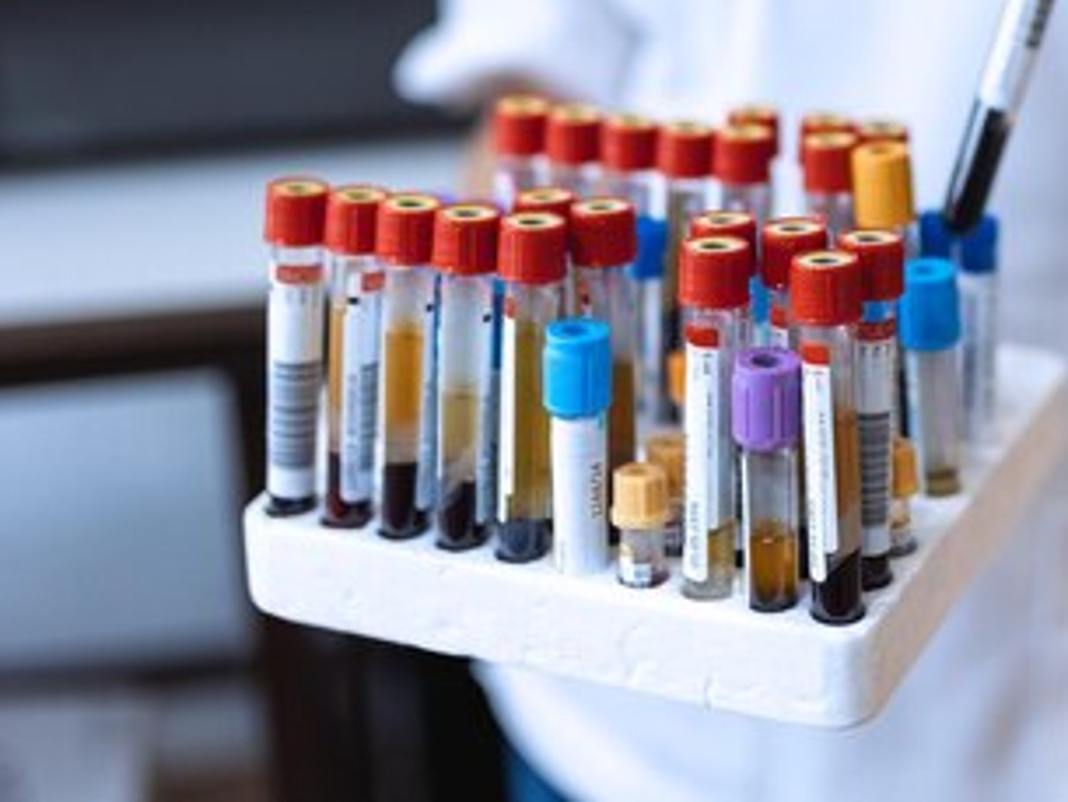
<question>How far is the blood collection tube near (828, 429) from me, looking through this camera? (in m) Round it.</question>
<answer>I'd say 0.89 metres.</answer>
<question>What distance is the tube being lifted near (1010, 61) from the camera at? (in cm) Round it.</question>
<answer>Roughly 100 centimetres from the viewpoint.</answer>
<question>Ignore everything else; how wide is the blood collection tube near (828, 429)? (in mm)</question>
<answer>It measures about 13 millimetres.</answer>
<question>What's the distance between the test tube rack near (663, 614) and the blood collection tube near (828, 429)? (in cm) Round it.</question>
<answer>Estimated: 7 centimetres.</answer>
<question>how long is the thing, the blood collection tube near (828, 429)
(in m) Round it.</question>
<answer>My estimate is 0.10 metres.</answer>
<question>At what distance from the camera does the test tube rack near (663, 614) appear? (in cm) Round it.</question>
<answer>The camera is 89 centimetres from the test tube rack near (663, 614).</answer>
